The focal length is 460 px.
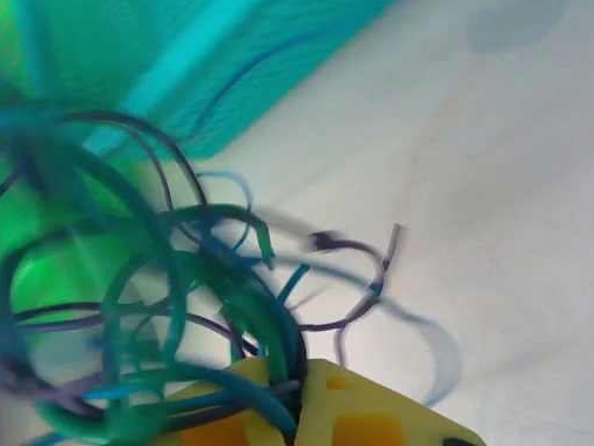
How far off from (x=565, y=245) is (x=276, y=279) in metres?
0.149

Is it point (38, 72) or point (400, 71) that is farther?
point (38, 72)

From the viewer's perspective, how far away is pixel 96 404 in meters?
0.064

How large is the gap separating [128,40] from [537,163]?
0.299 metres

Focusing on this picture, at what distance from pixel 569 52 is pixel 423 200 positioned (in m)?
0.090

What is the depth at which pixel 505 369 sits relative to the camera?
19.8 cm

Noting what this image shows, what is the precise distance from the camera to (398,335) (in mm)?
226

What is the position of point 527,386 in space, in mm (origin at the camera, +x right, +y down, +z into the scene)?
(96, 68, 192)

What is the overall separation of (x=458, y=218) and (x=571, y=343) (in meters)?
0.069

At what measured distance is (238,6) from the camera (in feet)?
0.574

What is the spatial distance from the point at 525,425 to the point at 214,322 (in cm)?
18.0

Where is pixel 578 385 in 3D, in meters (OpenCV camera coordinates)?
(0.111, 0.064, 0.183)

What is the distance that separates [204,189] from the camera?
12.52 inches

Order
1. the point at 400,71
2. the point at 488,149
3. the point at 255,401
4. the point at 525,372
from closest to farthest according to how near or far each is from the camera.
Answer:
the point at 255,401, the point at 525,372, the point at 488,149, the point at 400,71

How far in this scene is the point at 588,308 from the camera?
185 millimetres

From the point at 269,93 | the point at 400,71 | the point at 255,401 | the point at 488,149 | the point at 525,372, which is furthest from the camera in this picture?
the point at 269,93

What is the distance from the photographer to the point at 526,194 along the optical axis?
8.06 inches

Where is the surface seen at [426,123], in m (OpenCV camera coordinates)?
(0.066, -0.051, 0.236)

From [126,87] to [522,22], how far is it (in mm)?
250

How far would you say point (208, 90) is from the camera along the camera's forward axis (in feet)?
0.769

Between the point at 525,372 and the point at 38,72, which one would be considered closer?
the point at 525,372

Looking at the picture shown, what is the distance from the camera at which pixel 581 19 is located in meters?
0.203

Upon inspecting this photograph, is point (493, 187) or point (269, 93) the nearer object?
point (493, 187)
